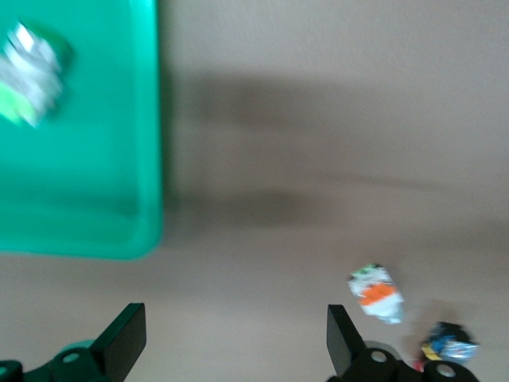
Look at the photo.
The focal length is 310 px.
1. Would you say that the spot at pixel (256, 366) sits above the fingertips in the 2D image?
no
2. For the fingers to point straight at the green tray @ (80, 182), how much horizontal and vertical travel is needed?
left: 14.6 cm / up: 6.3 cm
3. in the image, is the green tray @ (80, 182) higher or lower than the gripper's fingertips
higher
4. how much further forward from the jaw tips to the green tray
approximately 11.3 cm
